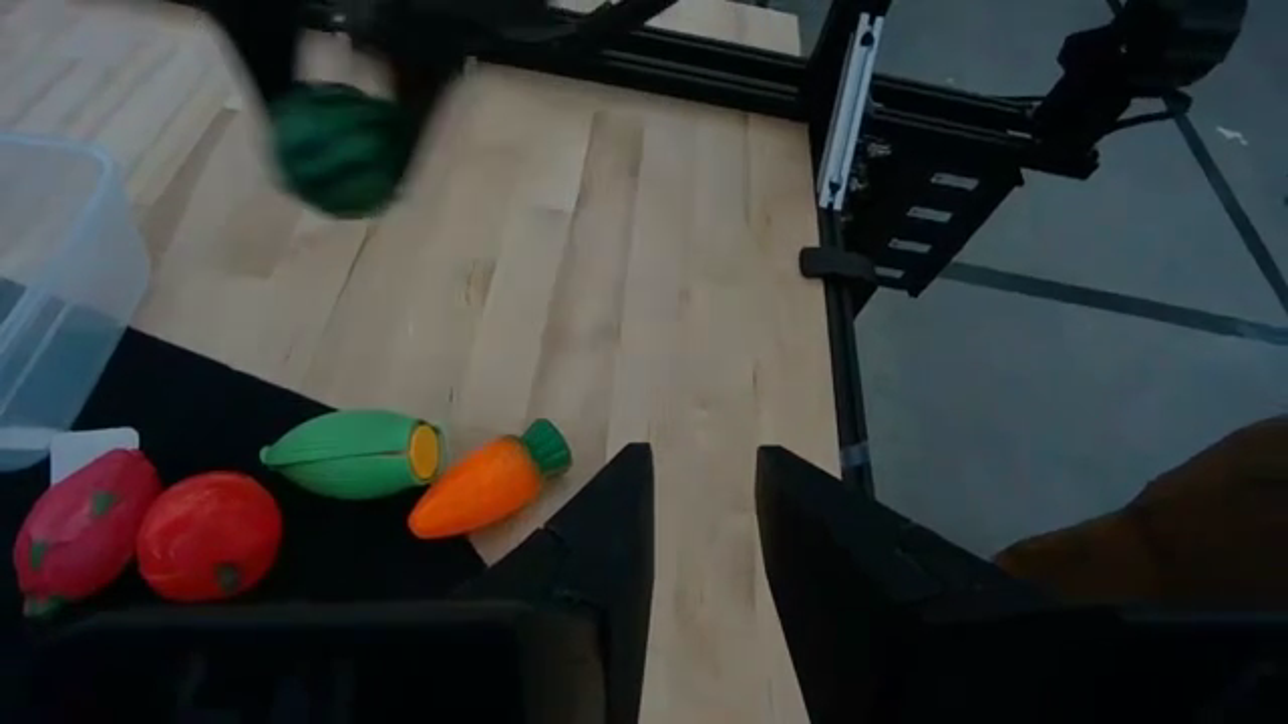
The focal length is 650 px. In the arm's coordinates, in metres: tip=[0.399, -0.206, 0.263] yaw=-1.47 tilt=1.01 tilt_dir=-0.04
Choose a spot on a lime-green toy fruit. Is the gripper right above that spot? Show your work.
Lime-green toy fruit: pixel (359, 453)
Going straight down, the gripper lands: below the picture
Offset right in the picture: about -0.112 m
Offset up in the picture: about 0.110 m
Picture right, in the arm's axes = (cos(yaw), sin(yaw)) = (cos(-1.47), sin(-1.47)) = (0.101, -0.995)
Picture up, in the arm's axes = (-sin(yaw), cos(yaw)) = (0.995, 0.101)
Move = offset right * picture right + offset up * picture up = -0.112 * (0.101, -0.995) + 0.110 * (0.995, 0.101) = (0.098, 0.123) m
New position = tip + move = (0.399, -0.206) + (0.098, 0.123) = (0.497, -0.083) m
Distance to move = sqrt(0.098^2 + 0.123^2) = 0.157 m
Lined up (within 0.02 m)? 0.157 >= 0.02, so no
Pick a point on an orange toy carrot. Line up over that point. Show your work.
Orange toy carrot: pixel (490, 483)
Going straight down, the gripper lands: below the picture
Offset right in the picture: about -0.047 m
Offset up in the picture: about 0.106 m
Picture right, in the arm's axes = (cos(yaw), sin(yaw)) = (cos(-1.47), sin(-1.47)) = (0.101, -0.995)
Picture up, in the arm's axes = (-sin(yaw), cos(yaw)) = (0.995, 0.101)
Move = offset right * picture right + offset up * picture up = -0.047 * (0.101, -0.995) + 0.106 * (0.995, 0.101) = (0.101, 0.057) m
New position = tip + move = (0.399, -0.206) + (0.101, 0.057) = (0.500, -0.149) m
Distance to move = sqrt(0.101^2 + 0.057^2) = 0.116 m
Lined up to begin with (within 0.02 m)? 0.116 >= 0.02, so no
